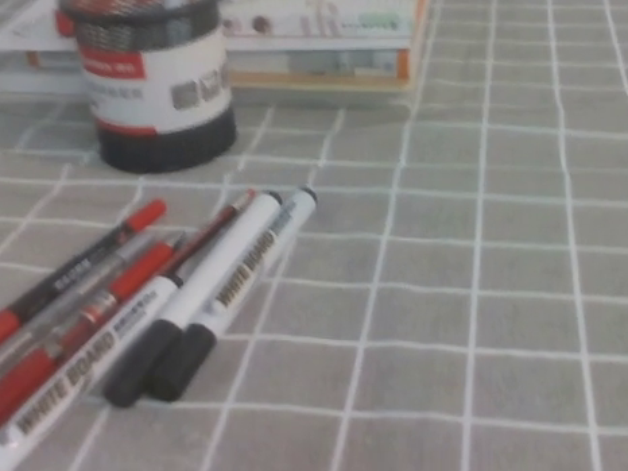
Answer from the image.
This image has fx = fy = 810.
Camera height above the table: 25.2 centimeters
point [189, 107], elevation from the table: 3.8 centimeters
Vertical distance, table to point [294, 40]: 4.4 centimeters
